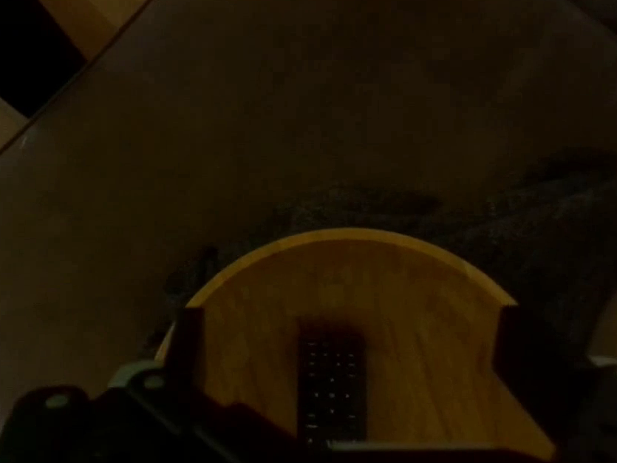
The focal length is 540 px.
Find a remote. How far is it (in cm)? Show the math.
Location: (332, 380)
Edge pixels: (298, 386), (366, 386)
Size in pixels = 366 − 298 = 68 px
Real size ≈ 5.5 cm
Depth = focal length × real size / size in pixels = 540 × 5.5 / 68 = 43.7 cm
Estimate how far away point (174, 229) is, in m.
0.569
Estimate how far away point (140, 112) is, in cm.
58.4
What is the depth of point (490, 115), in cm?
55.8
